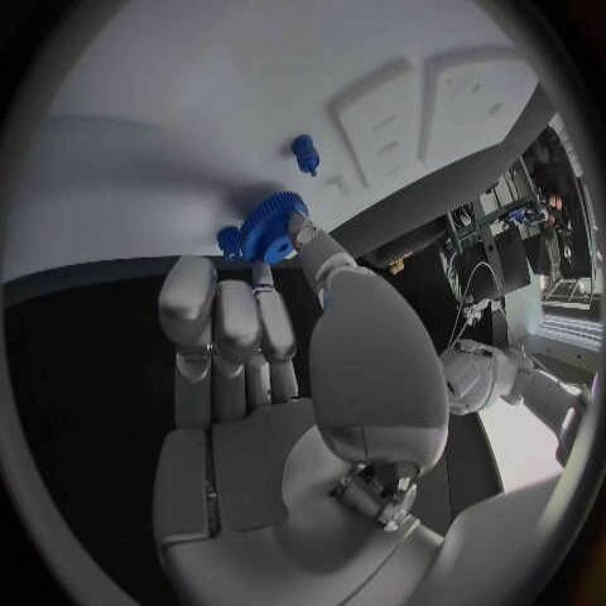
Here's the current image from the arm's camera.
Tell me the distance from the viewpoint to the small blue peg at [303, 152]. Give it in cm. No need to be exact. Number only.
9

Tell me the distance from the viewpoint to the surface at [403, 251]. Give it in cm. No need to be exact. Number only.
120

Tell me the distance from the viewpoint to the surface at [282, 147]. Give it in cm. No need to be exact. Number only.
9

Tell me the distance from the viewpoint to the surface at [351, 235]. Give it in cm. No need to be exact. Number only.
34

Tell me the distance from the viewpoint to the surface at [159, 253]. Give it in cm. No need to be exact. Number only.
13

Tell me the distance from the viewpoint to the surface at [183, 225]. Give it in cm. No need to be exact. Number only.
11

